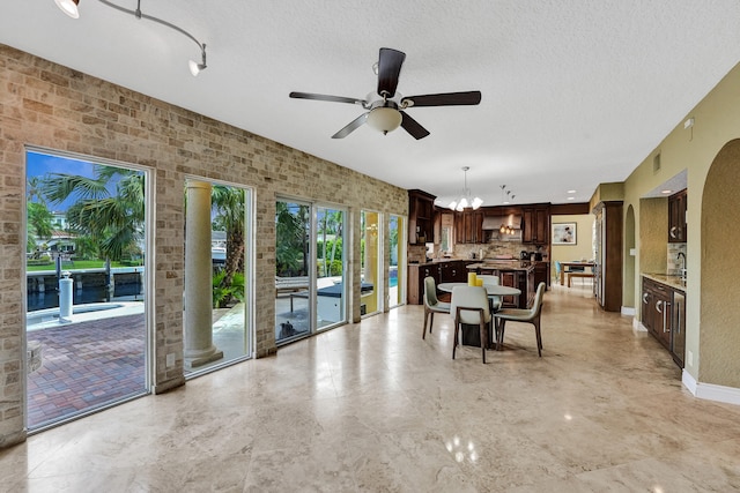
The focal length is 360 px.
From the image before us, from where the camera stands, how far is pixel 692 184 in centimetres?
329

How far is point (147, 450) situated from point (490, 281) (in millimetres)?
4648

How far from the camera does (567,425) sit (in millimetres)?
2670

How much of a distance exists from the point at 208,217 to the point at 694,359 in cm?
494

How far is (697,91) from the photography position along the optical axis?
9.48ft

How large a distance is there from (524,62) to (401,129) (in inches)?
61.6

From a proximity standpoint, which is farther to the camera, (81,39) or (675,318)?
(675,318)

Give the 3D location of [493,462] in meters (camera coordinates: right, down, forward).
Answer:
(0.76, 1.33, 2.23)

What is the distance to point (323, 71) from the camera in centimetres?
257

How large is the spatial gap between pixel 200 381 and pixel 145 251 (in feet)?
4.46

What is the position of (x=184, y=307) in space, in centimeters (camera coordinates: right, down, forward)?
(-187, 62, 363)

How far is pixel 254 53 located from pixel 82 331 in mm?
2701

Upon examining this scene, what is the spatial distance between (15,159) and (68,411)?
1.90 meters

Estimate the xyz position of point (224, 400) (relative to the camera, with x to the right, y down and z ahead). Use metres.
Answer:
(-1.25, 1.32, 3.11)

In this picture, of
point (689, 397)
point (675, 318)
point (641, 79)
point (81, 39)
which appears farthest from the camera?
point (675, 318)

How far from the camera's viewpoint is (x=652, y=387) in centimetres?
338

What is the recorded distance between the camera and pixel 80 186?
113 inches

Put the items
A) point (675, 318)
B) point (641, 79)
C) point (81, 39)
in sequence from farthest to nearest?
point (675, 318) > point (641, 79) > point (81, 39)

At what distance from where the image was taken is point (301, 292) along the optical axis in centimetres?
515

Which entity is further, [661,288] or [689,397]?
[661,288]

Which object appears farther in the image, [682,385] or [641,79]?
[682,385]

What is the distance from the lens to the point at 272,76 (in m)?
2.69

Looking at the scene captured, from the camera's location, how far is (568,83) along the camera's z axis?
9.00 feet
